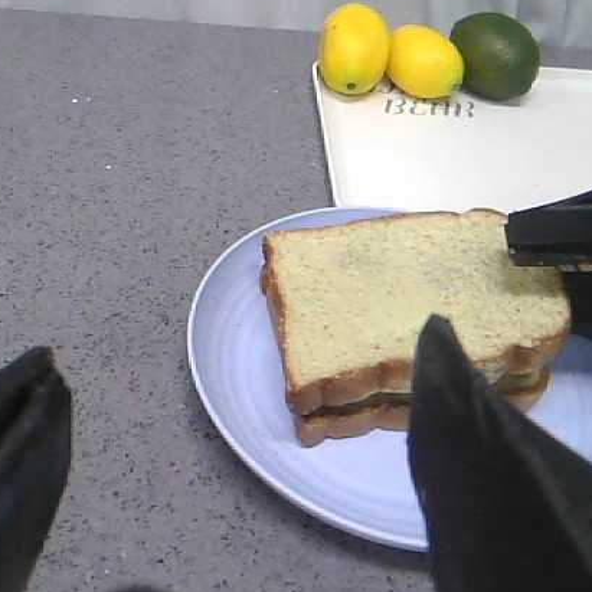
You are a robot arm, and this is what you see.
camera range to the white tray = 58.7 centimeters
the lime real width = 6.2 centimeters
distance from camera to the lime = 60.4 centimeters
